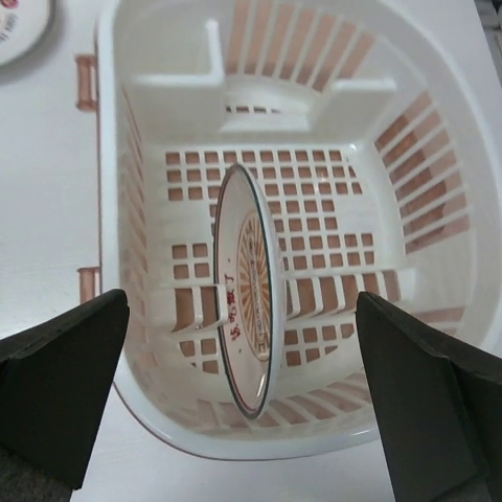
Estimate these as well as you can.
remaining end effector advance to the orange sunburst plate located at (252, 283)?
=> Around 11.8 cm
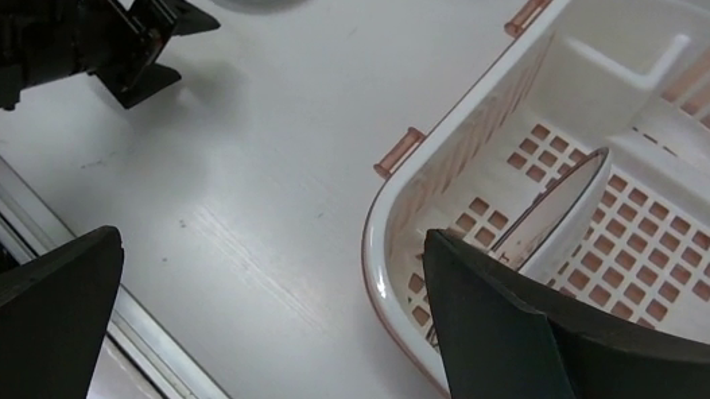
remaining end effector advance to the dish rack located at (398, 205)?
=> Around 14.9 cm
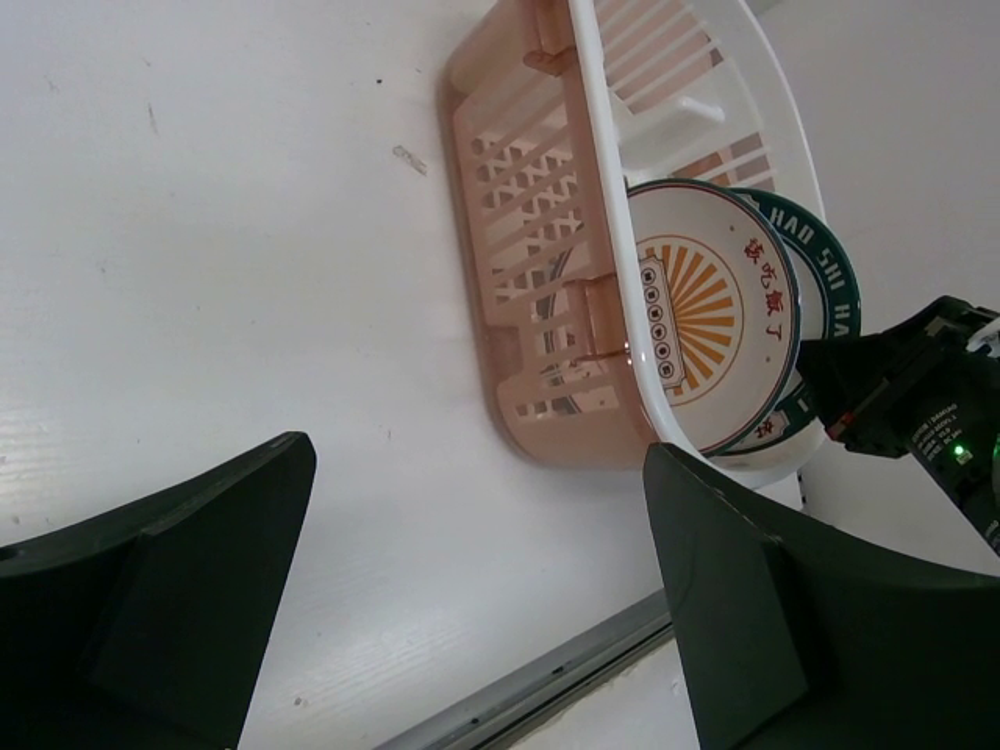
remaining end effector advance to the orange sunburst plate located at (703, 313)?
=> Around 22.1 cm
